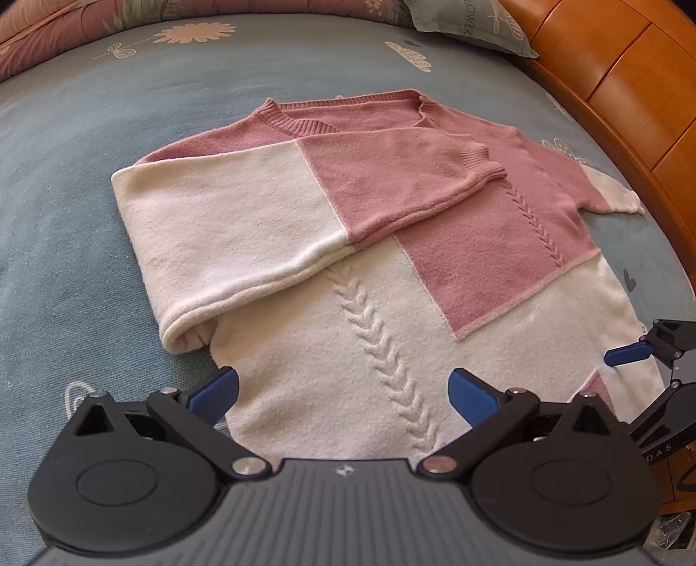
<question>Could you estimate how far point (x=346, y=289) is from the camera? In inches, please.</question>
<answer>8.4 inches</answer>
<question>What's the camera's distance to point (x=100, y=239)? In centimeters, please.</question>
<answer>18.4 centimeters</answer>
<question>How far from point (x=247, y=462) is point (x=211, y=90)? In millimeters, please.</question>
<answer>379 millimeters</answer>
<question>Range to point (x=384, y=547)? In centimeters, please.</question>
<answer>3.9 centimeters</answer>
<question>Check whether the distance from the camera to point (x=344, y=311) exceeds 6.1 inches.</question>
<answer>yes</answer>
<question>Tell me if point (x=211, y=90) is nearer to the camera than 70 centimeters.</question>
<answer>yes</answer>
